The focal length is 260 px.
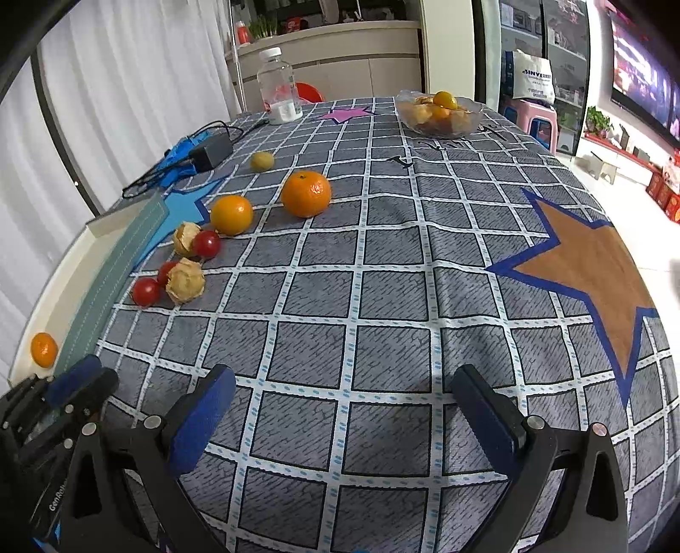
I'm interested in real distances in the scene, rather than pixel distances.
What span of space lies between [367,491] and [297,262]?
0.14 metres

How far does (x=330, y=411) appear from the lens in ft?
0.36

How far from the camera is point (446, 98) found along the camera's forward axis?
270mm

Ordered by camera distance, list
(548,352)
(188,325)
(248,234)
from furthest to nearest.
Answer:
(248,234), (188,325), (548,352)

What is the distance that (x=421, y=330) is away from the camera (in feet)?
0.42

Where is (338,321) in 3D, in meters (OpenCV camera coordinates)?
(-0.002, 0.017, 0.137)

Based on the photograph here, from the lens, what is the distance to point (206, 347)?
0.14 meters

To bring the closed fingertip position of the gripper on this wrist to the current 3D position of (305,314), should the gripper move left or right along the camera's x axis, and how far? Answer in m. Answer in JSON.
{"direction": "left", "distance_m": 0.021}

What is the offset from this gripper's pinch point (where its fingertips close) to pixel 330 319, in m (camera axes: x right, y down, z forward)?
(-0.008, -0.021, 0.010)

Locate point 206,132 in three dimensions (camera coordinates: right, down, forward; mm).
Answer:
(-298, -345, 442)

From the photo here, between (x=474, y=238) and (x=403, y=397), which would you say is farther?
(x=474, y=238)

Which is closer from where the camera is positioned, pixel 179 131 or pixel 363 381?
pixel 363 381

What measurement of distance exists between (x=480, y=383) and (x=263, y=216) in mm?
201

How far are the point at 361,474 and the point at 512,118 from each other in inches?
71.30

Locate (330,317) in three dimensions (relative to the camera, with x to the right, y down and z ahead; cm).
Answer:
(-0.6, 1.5, 13.9)

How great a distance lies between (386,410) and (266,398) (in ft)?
0.19

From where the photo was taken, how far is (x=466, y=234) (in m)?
0.17

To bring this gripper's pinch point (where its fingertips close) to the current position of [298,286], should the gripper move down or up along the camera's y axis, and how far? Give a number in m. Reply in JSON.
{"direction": "up", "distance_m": 0.039}

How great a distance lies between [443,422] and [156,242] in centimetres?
29.4

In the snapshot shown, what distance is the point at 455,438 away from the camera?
9.2 centimetres

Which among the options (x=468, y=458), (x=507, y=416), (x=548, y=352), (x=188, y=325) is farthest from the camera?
(x=188, y=325)

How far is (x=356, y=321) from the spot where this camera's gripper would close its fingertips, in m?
0.02

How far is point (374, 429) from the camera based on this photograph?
102 millimetres

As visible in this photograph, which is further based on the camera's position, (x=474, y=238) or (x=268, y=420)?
(x=474, y=238)

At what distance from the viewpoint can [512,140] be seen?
0.26 meters

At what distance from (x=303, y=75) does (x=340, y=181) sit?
1.46 metres

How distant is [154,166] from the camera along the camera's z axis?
41.5cm
